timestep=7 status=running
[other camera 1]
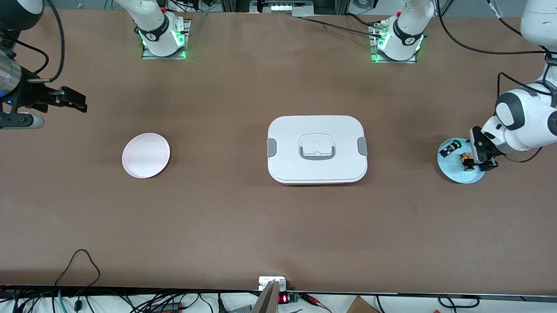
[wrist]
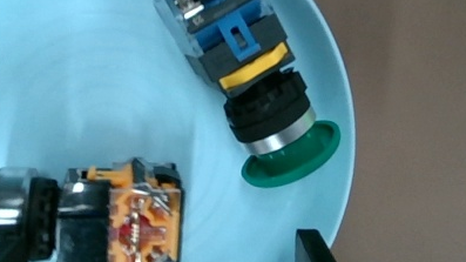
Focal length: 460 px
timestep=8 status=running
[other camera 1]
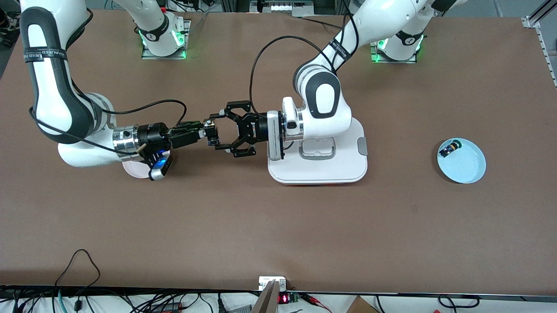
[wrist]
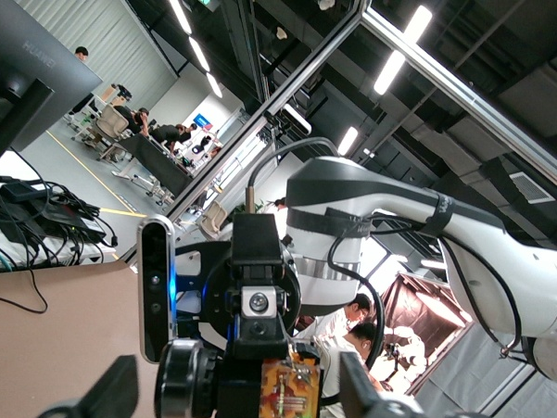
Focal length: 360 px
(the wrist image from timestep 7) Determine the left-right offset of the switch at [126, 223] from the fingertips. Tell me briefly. Maybe 12 mm to the left.
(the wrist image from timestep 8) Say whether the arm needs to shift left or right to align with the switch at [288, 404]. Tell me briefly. right
